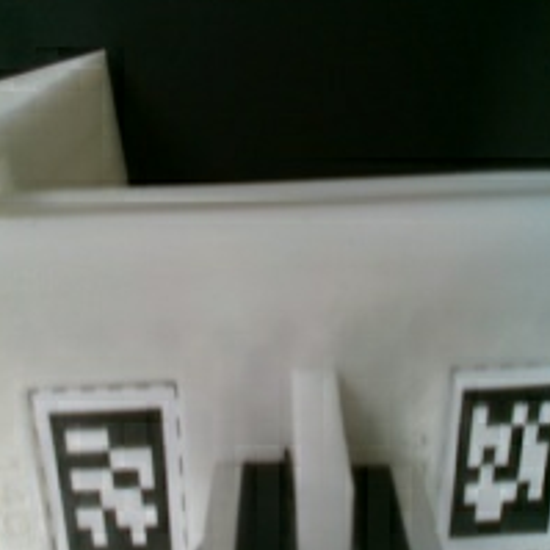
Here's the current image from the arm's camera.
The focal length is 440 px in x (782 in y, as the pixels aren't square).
How much distance separates the camera from the spot at (x=460, y=393) (millimetres)? A rough figure will do. -> 106 mm.
Quick sanity check: the spot at (x=233, y=330) more than 57 mm out from the camera? Yes or no? -> Yes.
From this vantage point, how far off is the spot at (x=250, y=399) (millimetres)? A rough figure will do. -> 107 mm.
the depth at the spot at (x=26, y=432) (millimetres)? A rough figure will do. -> 109 mm.
Checking: how far is the spot at (x=37, y=360) from my camera right now (millimetres)? A rough figure will do. -> 105 mm.
Please determine how far apart the spot at (x=197, y=496) and the spot at (x=37, y=360) are. [millimetres] A rough figure will do. -> 42 mm.
